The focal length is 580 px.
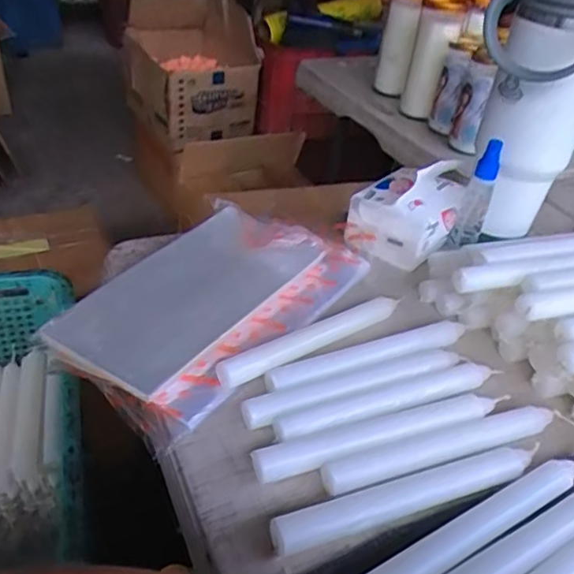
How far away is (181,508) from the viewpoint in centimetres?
38.9

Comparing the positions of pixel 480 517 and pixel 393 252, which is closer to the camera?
pixel 480 517

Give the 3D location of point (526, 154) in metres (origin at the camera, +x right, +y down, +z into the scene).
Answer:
(0.246, -0.136, 0.603)

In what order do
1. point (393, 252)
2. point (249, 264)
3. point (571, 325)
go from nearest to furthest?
point (571, 325) → point (249, 264) → point (393, 252)

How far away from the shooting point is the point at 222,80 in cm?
176.0

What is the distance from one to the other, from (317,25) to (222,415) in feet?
5.486

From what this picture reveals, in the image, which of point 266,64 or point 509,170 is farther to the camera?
point 266,64

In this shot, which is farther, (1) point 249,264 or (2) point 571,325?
(1) point 249,264

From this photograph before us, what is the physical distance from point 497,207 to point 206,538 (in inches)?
17.91

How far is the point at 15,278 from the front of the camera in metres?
0.780

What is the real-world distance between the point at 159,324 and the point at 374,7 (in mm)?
1942

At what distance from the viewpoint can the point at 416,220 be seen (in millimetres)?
602

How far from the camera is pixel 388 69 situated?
1057 millimetres

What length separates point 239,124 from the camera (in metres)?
1.931

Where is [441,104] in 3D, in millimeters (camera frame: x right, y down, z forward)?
(251, -296, 951)

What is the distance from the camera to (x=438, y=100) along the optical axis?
3.128 ft

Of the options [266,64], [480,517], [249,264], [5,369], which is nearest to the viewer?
[480,517]

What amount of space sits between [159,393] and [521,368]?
312 mm

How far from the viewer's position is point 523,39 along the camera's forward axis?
21.89 inches

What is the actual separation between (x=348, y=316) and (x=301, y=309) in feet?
0.150

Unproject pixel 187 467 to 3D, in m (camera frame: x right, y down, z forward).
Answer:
(-0.069, 0.126, 0.404)

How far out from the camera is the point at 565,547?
14.42 inches

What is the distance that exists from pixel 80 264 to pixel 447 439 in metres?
1.138
